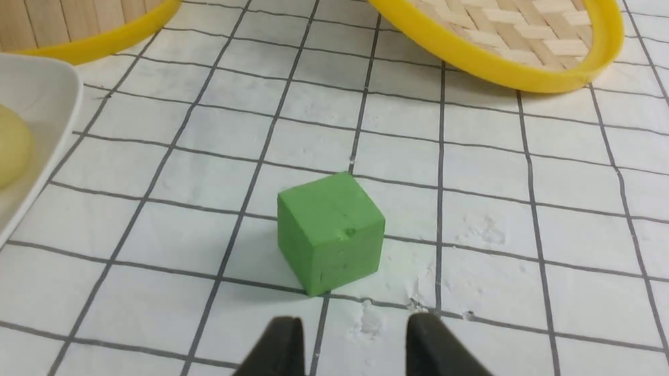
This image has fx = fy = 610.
Please report the distance between the lens and the plate at column 47, row 83. [millimeters]
329 millimeters
Tell me how far into the scene point column 72, row 28 sits, measured from the camera. [millimeters]
366 millimeters
distance point column 252, row 58 and the plate at column 47, row 83
[millimeters]
124 millimeters
is point column 92, row 330 further away than 200 millimeters from cam
Answer yes or no.
yes
